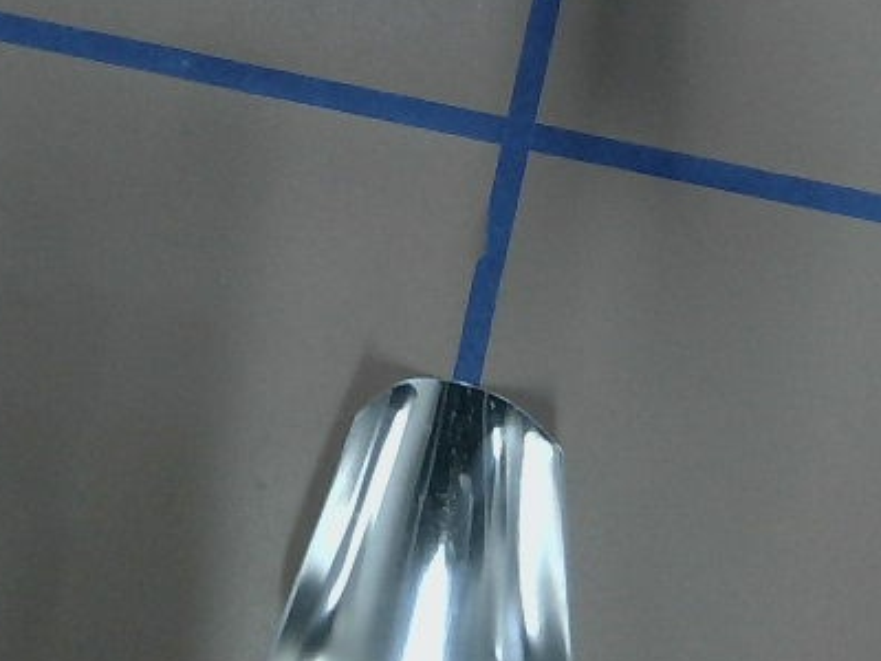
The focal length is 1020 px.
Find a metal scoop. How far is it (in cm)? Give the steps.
Pixel: (421, 657)
Endpoints: (298, 579), (564, 579)
Apparent span = 564 - 298 = 266 px
True span ≈ 8.8 cm
Depth = focal length · true span / apparent span = 1020 · 8.8 / 266 = 33.7 cm
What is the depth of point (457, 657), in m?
0.326
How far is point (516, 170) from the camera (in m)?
0.358
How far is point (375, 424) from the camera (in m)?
0.339
